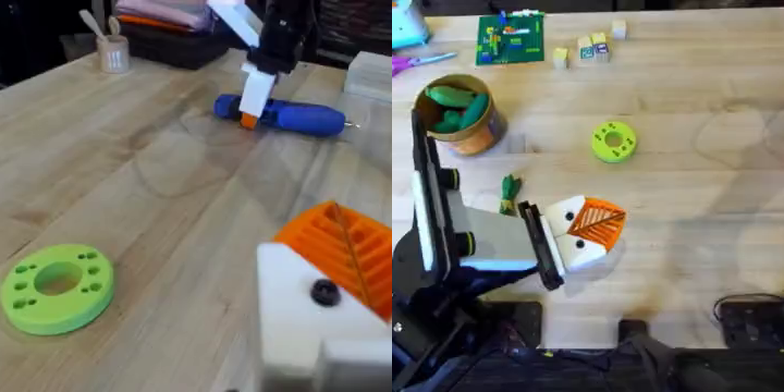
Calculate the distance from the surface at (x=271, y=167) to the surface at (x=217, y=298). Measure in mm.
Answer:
238 mm
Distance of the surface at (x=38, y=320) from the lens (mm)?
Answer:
314 mm
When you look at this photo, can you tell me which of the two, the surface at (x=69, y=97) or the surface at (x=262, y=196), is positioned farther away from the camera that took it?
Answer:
the surface at (x=69, y=97)
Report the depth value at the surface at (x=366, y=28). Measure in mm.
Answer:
1571 mm
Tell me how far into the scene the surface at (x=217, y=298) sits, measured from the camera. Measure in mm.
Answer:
354 mm
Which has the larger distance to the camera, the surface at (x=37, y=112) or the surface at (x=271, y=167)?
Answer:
the surface at (x=37, y=112)
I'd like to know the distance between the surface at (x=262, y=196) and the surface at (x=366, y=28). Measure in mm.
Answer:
1431 mm
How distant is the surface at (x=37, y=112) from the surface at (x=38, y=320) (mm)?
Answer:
419 mm
